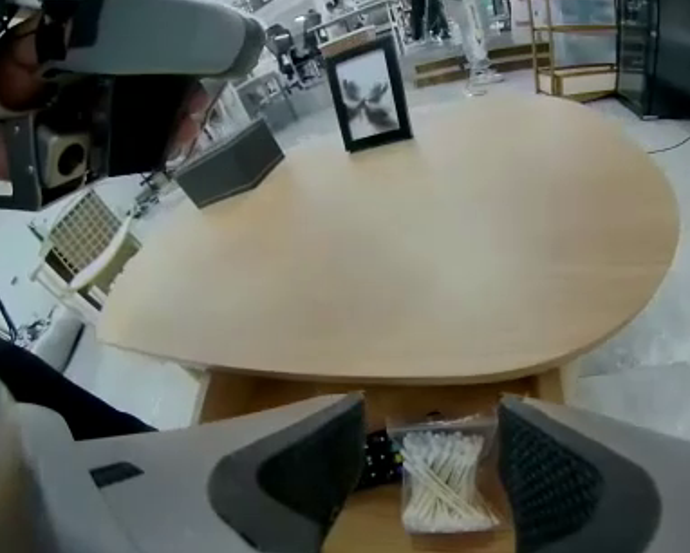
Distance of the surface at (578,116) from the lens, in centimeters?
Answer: Roughly 24.1 cm.
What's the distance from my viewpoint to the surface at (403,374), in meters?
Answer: The surface at (403,374) sits about 0.162 m away.
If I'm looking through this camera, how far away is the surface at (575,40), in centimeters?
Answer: The camera is 109.6 cm from the surface at (575,40).
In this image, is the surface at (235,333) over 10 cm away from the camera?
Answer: yes
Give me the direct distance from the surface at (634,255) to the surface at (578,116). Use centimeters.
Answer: ~27.2 cm
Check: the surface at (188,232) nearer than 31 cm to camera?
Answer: no
